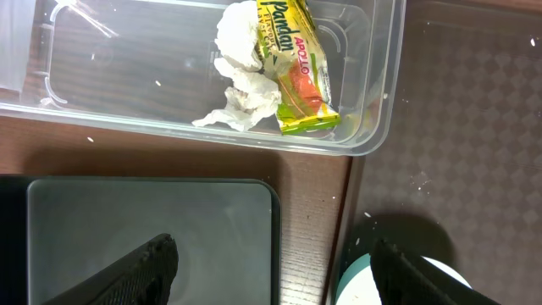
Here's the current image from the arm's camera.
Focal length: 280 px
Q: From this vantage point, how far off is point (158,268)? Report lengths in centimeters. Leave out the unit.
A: 8.6
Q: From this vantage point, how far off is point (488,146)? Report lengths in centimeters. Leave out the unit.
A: 25.6
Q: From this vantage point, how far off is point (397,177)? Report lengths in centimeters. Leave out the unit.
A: 26.1
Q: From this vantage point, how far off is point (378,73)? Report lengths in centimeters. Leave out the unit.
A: 16.7
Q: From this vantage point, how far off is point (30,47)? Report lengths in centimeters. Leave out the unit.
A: 27.3
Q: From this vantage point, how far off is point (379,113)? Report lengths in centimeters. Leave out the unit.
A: 16.1
